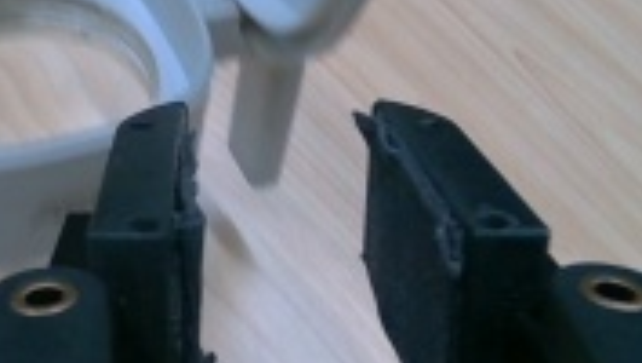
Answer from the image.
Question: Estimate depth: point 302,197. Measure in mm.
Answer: 273 mm

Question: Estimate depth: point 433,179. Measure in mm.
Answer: 87 mm

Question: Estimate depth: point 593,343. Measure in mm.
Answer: 68 mm

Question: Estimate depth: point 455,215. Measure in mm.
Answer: 81 mm

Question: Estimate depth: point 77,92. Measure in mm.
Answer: 276 mm

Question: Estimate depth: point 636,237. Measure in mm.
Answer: 300 mm

